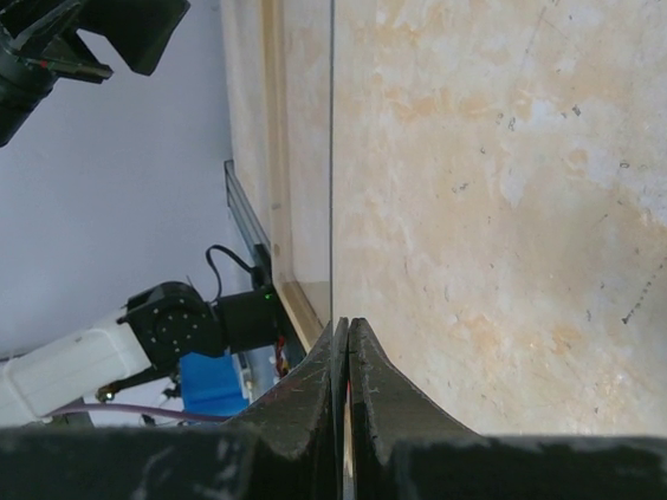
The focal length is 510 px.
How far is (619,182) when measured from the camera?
13.2 cm

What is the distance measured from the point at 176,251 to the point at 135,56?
0.422 metres

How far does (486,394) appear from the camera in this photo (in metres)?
0.211

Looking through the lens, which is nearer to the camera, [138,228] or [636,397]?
[636,397]

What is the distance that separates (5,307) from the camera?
765 millimetres

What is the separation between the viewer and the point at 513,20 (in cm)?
15.8

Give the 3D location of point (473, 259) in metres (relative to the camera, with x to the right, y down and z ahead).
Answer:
(0.057, 0.004, 0.203)

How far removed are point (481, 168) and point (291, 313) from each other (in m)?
0.316

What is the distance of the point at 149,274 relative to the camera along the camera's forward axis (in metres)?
0.827

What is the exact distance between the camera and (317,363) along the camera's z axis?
10.6cm

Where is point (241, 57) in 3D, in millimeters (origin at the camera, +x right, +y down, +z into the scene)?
(-96, -204, 549)

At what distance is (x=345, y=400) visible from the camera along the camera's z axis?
10.2cm

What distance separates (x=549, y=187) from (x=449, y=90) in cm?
6.4

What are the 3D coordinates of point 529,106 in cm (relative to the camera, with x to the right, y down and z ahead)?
(6.2, -4.5, 15.9)

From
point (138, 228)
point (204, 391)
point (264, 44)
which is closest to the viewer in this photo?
point (264, 44)

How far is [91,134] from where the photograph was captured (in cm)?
68.7

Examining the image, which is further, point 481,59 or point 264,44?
point 264,44

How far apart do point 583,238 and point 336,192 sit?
0.702 ft

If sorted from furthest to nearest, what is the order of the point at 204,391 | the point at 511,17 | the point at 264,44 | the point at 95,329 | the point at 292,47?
the point at 204,391 > the point at 95,329 > the point at 264,44 > the point at 292,47 > the point at 511,17

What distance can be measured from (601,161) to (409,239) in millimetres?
124

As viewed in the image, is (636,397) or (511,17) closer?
(636,397)

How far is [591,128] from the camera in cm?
13.7

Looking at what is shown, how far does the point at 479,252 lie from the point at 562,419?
67mm
